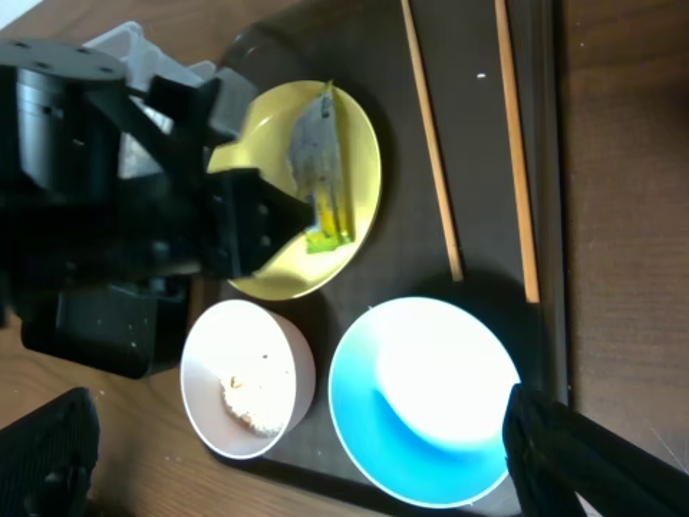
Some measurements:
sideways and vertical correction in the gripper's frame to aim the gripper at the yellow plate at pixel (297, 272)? Right by 4 millimetres, down by 102 millimetres.
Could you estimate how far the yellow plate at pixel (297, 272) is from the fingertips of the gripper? 295 millimetres.
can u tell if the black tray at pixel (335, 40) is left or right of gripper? Right.
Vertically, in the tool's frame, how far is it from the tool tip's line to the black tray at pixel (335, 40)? Up by 74 millimetres.
